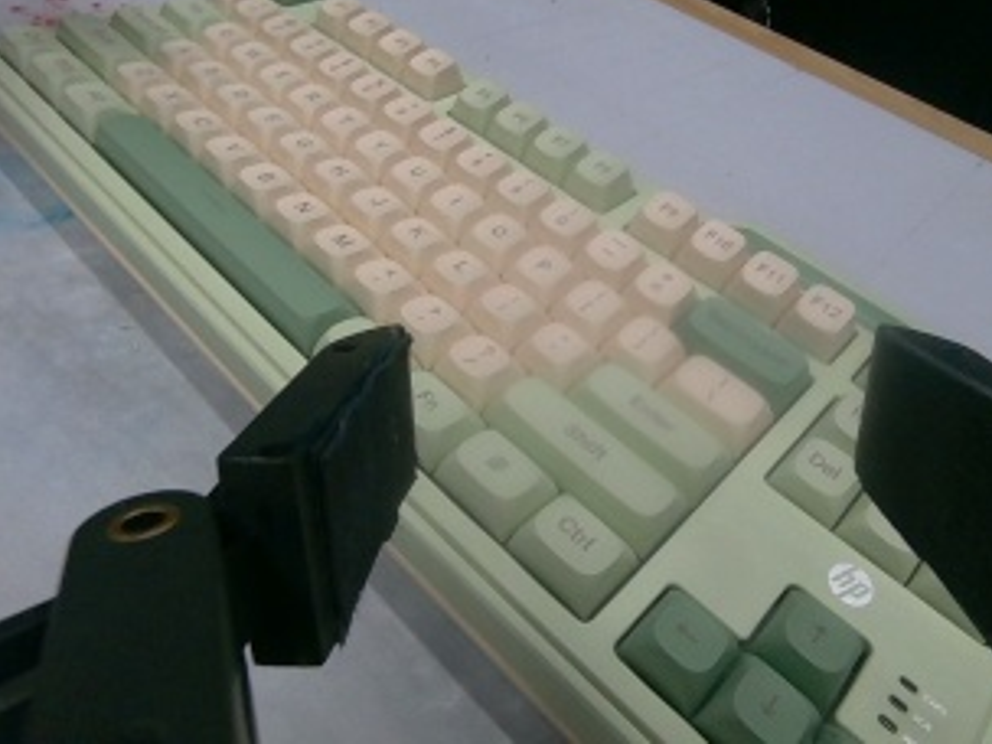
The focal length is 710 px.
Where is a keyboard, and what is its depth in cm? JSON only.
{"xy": [324, 184], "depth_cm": 21.6}
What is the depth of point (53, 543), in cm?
15.5
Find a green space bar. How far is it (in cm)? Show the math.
Pixel: (243, 246)
Edge pixels: (200, 250), (244, 202)
Size in the image = √((244 - 200)² + (250 - 202)²) = 65 px
Physical size ≈ 1.8 cm
Distance from the camera = focal length · physical size / size in the image = 710 · 1.8 / 65 = 19.7 cm
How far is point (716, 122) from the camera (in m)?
0.361
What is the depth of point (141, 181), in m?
0.210
